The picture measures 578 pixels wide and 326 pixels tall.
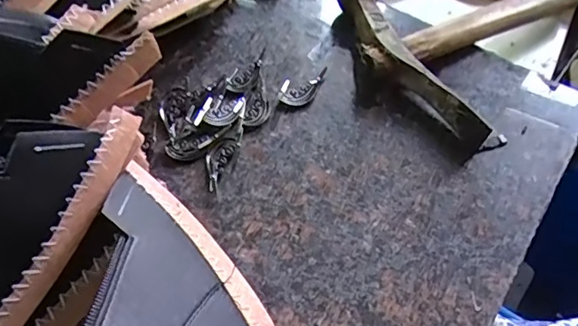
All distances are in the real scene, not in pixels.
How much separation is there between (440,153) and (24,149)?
0.772 feet

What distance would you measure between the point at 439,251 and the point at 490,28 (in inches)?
6.79

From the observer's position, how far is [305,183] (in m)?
0.317

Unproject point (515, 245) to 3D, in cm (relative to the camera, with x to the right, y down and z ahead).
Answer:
(12.9, 4.7, 29.7)

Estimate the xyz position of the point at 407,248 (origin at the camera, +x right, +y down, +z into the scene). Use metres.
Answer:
(0.067, 0.048, 0.295)

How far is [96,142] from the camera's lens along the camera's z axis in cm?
24.7

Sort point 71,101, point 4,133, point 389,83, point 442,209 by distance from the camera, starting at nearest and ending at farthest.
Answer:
point 4,133, point 71,101, point 442,209, point 389,83

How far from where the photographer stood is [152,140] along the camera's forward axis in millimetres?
327

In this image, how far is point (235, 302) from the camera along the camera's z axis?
24.2cm

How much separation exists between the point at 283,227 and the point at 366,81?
11.8 cm

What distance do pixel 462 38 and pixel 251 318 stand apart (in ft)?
0.789

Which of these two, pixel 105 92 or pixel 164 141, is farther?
pixel 164 141

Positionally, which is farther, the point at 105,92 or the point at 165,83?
the point at 165,83

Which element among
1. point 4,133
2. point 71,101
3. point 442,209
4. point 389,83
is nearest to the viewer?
point 4,133

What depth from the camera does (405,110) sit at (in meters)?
0.349

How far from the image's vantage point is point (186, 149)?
32.3 centimetres

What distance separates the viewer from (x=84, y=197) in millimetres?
243

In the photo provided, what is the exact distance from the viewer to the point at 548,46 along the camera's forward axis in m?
0.424

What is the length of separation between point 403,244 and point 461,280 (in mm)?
36

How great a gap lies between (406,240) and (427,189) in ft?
0.122

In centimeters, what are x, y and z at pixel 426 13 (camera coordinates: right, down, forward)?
(11.8, -12.8, 44.8)

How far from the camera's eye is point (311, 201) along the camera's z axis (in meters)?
0.310

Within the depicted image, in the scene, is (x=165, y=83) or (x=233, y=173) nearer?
(x=233, y=173)
